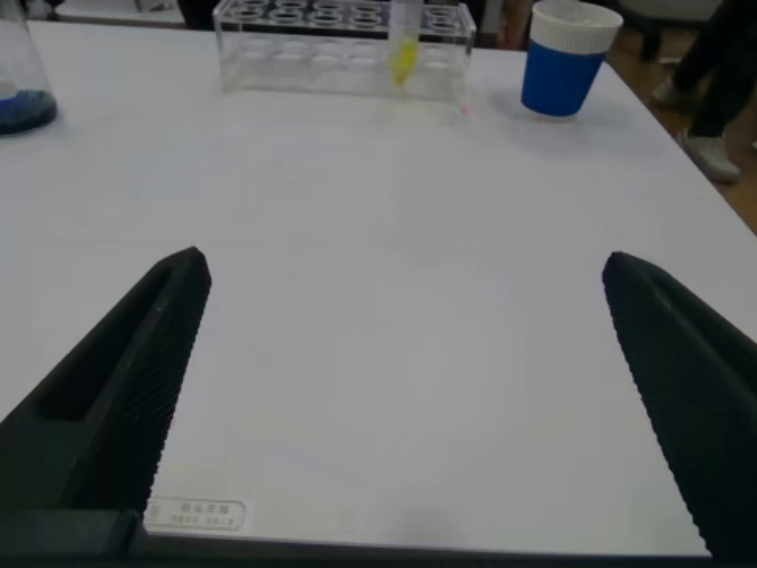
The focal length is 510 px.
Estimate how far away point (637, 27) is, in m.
2.777
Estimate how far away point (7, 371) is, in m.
0.253
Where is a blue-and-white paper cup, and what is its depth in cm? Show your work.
Pixel: (573, 26)
Edge pixels: (528, 53), (602, 63)
Size in the image = √((602 - 528)² + (63 - 53)²) = 75 px
Physical size ≈ 6.5 cm
Depth = focal length · physical size / size in the image = 510 · 6.5 / 75 = 44.2 cm
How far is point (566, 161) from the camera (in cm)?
43.7
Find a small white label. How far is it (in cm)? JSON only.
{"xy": [199, 515], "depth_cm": 20.7}
